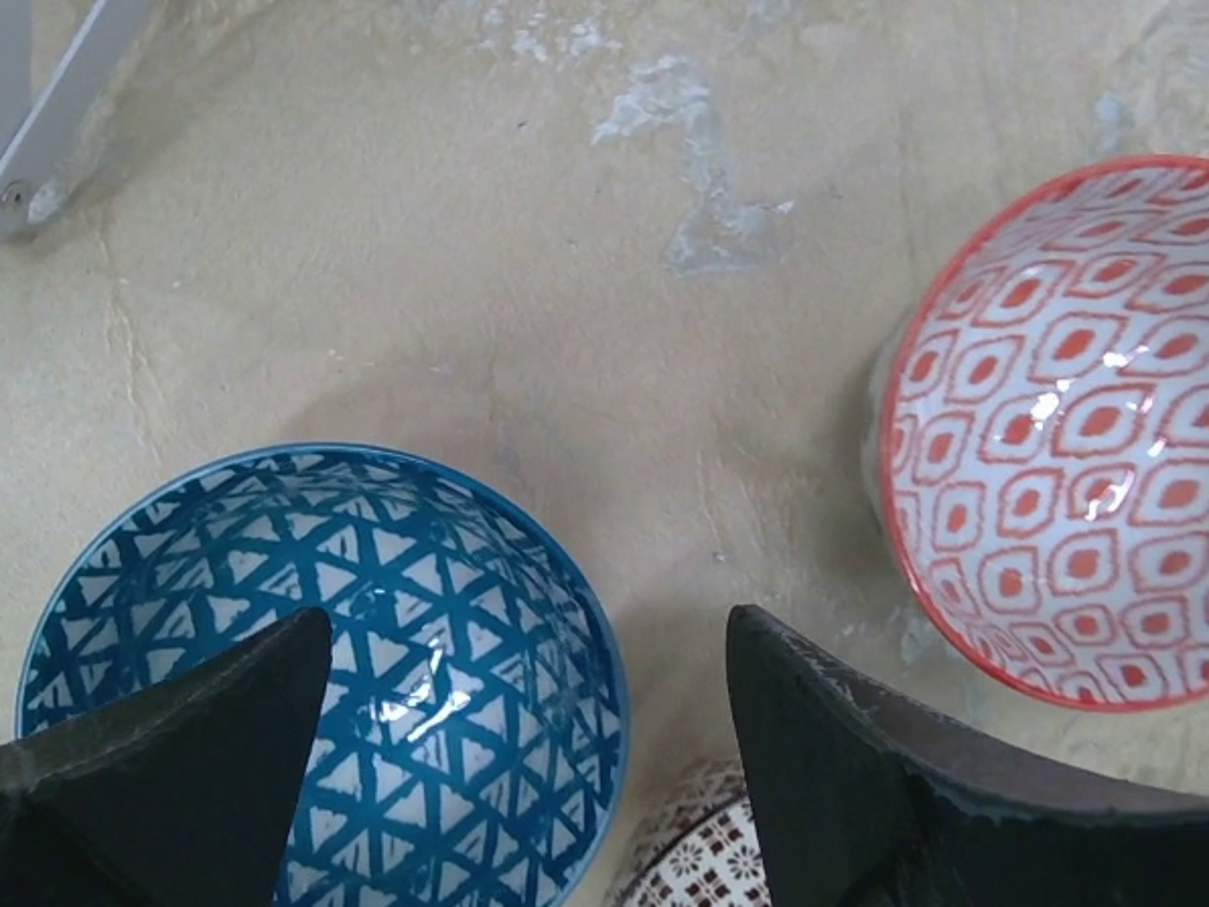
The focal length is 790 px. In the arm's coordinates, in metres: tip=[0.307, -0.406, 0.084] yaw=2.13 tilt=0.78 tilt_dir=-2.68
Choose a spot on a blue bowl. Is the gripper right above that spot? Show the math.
Blue bowl: at (388, 680)
Going straight down, the gripper lands at: (520, 596)
Offset right in the image ≈ -0.033 m
Offset up in the image ≈ -0.025 m
Image right, in the arm's axes = (cos(yaw), sin(yaw)) = (cos(2.13), sin(2.13)) = (-0.531, 0.848)
Image up, in the arm's axes = (-sin(yaw), cos(yaw)) = (-0.848, -0.531)
Move = offset right * image right + offset up * image up = -0.033 * (-0.531, 0.848) + (-0.025) * (-0.848, -0.531) = (0.039, -0.015) m
Goal = tip + move = (0.307, -0.406) + (0.039, -0.015) = (0.346, -0.421) m
Length of the move = sqrt(0.039^2 + (-0.015)^2) = 0.042 m
Lined up (within 0.02 m)? 0.042 >= 0.02, so no
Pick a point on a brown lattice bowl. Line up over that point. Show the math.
Brown lattice bowl: at (692, 905)
Going straight down, the gripper lands at: (520, 596)
Offset right in the image ≈ 0.038 m
Offset up in the image ≈ -0.070 m
Image right, in the arm's axes = (cos(yaw), sin(yaw)) = (cos(2.13), sin(2.13)) = (-0.531, 0.848)
Image up, in the arm's axes = (-sin(yaw), cos(yaw)) = (-0.848, -0.531)
Move = offset right * image right + offset up * image up = 0.038 * (-0.531, 0.848) + (-0.070) * (-0.848, -0.531) = (0.039, 0.069) m
Goal = tip + move = (0.307, -0.406) + (0.039, 0.069) = (0.346, -0.337) m
Length of the move = sqrt(0.039^2 + 0.069^2) = 0.079 m
Lined up to begin with (within 0.02 m)? 0.079 >= 0.02, so no
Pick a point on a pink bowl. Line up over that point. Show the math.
Pink bowl: at (1057, 427)
Going straight down, the gripper lands at: (520, 596)
Offset right in the image ≈ 0.145 m
Offset up in the image ≈ 0.040 m
Image right, in the arm's axes = (cos(yaw), sin(yaw)) = (cos(2.13), sin(2.13)) = (-0.531, 0.848)
Image up, in the arm's axes = (-sin(yaw), cos(yaw)) = (-0.848, -0.531)
Move = offset right * image right + offset up * image up = 0.145 * (-0.531, 0.848) + 0.040 * (-0.848, -0.531) = (-0.111, 0.102) m
Goal = tip + move = (0.307, -0.406) + (-0.111, 0.102) = (0.196, -0.304) m
Length of the move = sqrt((-0.111)^2 + 0.102^2) = 0.151 m
Lined up to begin with (within 0.02 m)? 0.151 >= 0.02, so no
